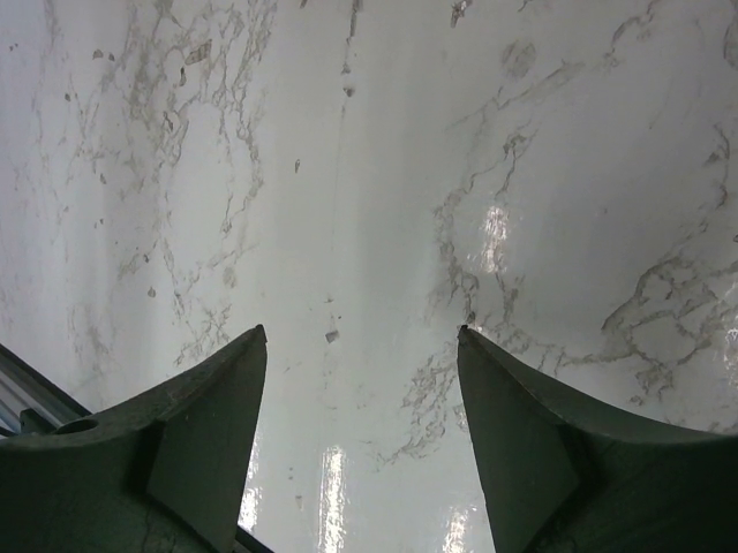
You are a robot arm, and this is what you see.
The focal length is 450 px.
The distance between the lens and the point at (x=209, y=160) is 27.2 centimeters.
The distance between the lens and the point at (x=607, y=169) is 15.0 centimeters.
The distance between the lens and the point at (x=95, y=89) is 34.3 centimeters.
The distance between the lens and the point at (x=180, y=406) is 8.5 centimeters.
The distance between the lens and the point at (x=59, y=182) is 39.8 centimeters.
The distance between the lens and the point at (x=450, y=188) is 18.3 centimeters.
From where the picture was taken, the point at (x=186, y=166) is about 28.7 centimeters away.
